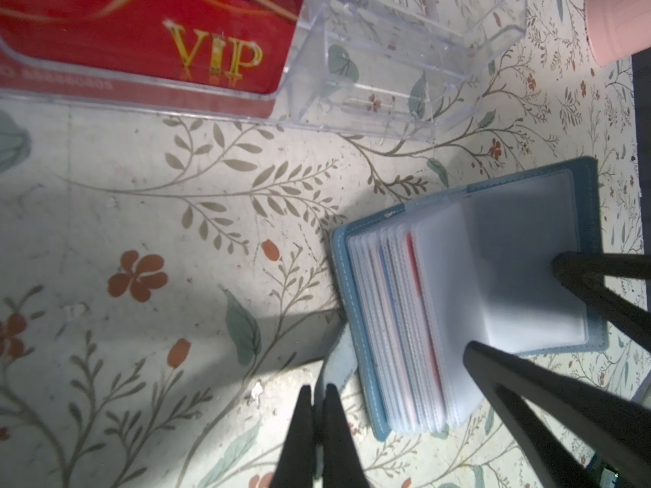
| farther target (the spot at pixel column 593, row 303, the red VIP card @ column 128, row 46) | spot at pixel column 593, row 303 |
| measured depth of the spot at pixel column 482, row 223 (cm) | 15.9 |
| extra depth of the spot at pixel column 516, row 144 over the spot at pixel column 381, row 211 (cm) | 9.0 |
